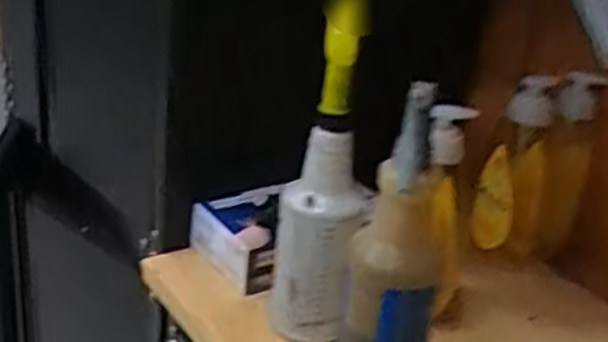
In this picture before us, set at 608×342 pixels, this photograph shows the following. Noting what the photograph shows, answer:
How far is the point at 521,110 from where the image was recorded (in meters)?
0.966

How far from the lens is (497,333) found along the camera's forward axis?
87.9cm

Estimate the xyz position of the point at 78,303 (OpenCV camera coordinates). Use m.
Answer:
(-0.377, 0.221, 1.327)

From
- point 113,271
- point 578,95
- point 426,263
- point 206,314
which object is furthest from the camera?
point 113,271

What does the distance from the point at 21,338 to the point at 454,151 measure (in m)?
1.027

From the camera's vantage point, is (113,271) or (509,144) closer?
(509,144)

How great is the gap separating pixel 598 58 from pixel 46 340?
103.3 cm

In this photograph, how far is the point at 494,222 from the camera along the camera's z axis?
1014mm

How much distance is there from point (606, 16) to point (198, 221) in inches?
20.94

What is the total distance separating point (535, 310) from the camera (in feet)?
2.979

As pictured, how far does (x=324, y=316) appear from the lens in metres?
0.805

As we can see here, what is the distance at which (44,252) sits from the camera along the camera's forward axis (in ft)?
4.259

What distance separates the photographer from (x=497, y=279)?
3.128 feet

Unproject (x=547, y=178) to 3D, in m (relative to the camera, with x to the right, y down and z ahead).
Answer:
(0.300, 0.010, 1.007)

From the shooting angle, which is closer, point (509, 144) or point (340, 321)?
point (340, 321)

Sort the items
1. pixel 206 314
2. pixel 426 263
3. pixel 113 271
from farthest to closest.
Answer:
pixel 113 271, pixel 206 314, pixel 426 263

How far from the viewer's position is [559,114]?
3.194ft

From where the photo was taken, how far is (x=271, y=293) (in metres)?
0.879

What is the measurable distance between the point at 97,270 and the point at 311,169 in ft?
1.871

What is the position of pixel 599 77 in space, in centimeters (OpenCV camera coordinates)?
(34.4, -10.9, 96.3)

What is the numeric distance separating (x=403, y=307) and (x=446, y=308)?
219 mm

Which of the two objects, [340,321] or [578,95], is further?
[578,95]

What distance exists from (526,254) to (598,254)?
85mm
